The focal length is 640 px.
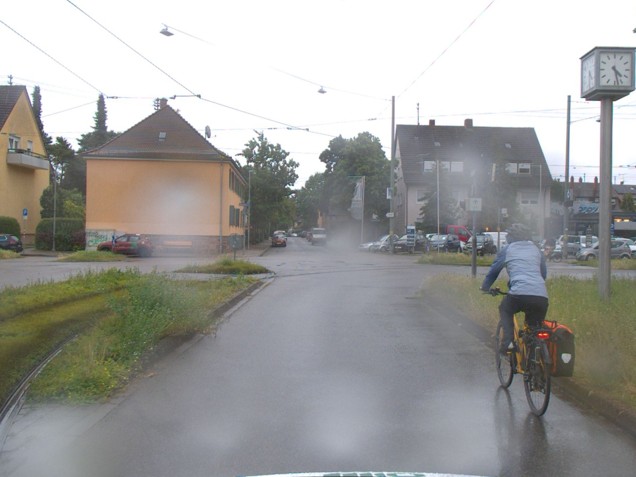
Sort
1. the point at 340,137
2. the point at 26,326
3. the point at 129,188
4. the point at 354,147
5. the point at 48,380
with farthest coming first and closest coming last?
1. the point at 340,137
2. the point at 354,147
3. the point at 129,188
4. the point at 26,326
5. the point at 48,380

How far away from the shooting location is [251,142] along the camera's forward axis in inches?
2951

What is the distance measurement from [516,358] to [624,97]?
28.0ft

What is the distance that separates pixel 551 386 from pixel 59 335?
6622 mm

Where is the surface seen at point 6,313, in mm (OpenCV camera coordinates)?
(-5424, 1238, 11375)

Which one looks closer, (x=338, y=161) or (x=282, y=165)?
(x=338, y=161)

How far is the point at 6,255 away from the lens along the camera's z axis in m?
36.2

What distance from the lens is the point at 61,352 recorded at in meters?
7.77

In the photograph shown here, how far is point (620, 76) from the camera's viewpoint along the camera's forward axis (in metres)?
11.9

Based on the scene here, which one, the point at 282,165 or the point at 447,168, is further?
the point at 282,165

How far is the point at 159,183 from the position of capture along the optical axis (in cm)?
4795

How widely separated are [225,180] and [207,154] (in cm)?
230

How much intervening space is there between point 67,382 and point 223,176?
42.9m

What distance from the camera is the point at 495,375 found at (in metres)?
5.61

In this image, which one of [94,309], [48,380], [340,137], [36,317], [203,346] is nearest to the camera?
[48,380]

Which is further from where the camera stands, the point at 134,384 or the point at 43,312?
the point at 43,312

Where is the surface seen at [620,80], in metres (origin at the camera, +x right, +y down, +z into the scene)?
(5.70, -2.83, 11.88)

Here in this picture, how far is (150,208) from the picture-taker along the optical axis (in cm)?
4792

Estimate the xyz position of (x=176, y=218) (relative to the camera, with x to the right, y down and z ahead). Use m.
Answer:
(-10.52, -1.43, 48.06)

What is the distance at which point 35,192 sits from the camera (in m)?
59.7

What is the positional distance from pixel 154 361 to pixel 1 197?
172ft

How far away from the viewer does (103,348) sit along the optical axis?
7302 mm

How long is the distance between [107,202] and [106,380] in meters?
43.8
